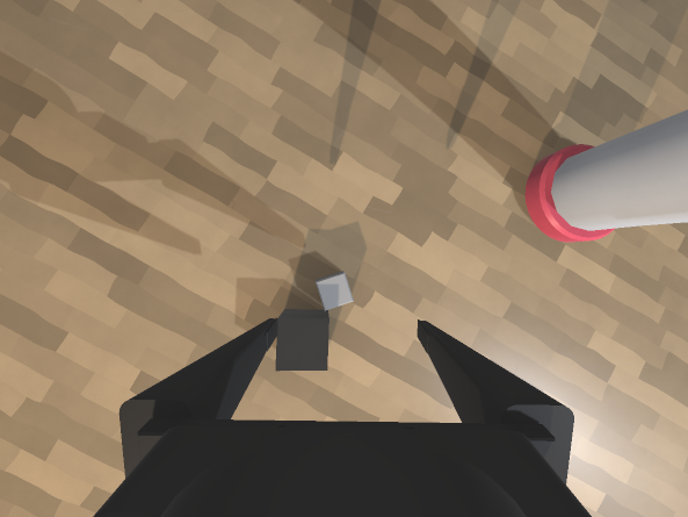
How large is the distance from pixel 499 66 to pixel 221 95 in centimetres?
26.4

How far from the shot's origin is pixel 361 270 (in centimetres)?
24.6

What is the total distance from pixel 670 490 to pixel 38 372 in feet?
1.912

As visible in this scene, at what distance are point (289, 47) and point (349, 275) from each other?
0.701 feet

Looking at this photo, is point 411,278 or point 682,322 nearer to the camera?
point 411,278

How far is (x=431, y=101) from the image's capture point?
252 mm

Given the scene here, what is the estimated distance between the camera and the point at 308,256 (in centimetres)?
24.2

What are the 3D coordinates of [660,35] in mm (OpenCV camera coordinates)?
(331, -233, 272)

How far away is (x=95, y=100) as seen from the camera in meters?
0.229

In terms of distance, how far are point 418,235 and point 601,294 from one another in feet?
0.636

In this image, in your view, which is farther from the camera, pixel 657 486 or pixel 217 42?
pixel 657 486

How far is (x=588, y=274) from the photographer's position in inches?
10.38

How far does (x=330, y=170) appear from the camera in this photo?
0.244 metres

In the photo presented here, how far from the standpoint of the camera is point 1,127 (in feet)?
0.731

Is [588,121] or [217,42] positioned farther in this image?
[588,121]

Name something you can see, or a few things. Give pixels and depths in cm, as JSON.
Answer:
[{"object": "block", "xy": [334, 291], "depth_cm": 21.9}]

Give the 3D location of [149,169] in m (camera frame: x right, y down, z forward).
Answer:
(-0.165, -0.076, 0.232)

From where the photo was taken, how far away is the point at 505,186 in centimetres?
25.7
